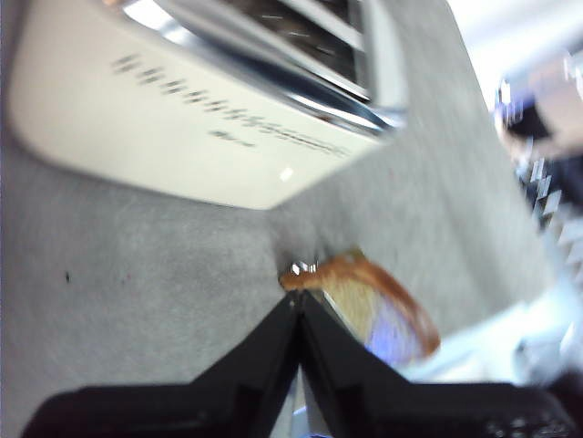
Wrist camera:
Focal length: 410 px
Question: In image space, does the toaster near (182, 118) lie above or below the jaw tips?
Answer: Above

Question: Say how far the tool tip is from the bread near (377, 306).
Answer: Approx. 29.9 cm

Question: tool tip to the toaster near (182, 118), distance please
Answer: Approx. 17.1 cm

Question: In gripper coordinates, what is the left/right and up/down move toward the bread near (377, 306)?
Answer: 7.7 cm to the right; 15.1 cm down

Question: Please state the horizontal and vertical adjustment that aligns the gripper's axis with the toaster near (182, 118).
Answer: 7.1 cm to the left; 4.1 cm up

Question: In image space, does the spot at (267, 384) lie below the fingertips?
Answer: Yes

